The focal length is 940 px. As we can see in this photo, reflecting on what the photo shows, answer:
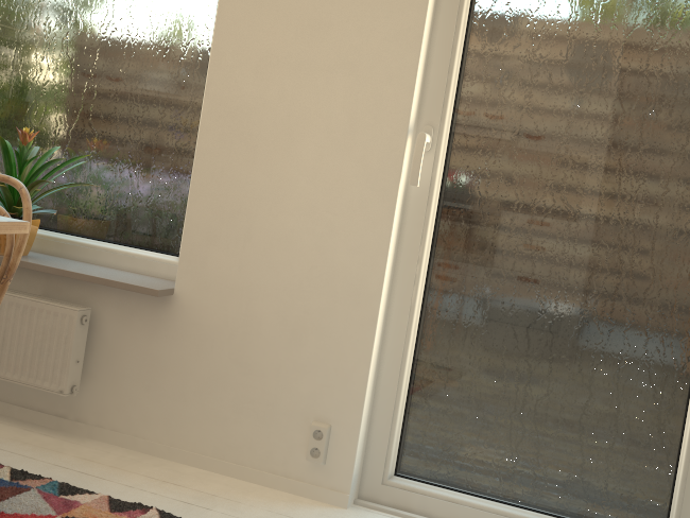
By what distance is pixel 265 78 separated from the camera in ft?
9.36

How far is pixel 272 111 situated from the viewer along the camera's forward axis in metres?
2.85

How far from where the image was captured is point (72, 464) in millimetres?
2846

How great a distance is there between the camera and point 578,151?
266 cm

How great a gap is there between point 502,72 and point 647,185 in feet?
1.73

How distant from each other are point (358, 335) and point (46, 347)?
1.01 meters

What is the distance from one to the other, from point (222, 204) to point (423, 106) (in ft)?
2.25

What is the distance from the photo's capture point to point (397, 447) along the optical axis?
2864 mm

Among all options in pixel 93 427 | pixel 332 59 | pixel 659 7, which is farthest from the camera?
pixel 93 427

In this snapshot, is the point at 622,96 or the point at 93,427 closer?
the point at 622,96

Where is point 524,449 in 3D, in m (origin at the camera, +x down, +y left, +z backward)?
(0.55, -0.52, -2.74)

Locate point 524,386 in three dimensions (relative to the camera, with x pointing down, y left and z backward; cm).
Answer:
(37, -52, -273)

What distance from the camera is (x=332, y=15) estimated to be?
9.10 feet

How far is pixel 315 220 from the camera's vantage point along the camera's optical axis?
281cm

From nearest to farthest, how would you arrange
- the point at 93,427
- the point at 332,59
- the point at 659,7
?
the point at 659,7 → the point at 332,59 → the point at 93,427

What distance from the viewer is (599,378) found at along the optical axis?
2.66 metres

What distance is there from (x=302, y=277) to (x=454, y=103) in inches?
27.2

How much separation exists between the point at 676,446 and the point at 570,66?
3.63 feet

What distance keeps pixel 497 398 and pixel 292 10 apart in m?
1.31

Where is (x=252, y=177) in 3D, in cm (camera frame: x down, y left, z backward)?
(-25, 28, -288)

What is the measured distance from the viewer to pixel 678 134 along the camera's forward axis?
256 centimetres

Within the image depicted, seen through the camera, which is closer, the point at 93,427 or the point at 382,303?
the point at 382,303
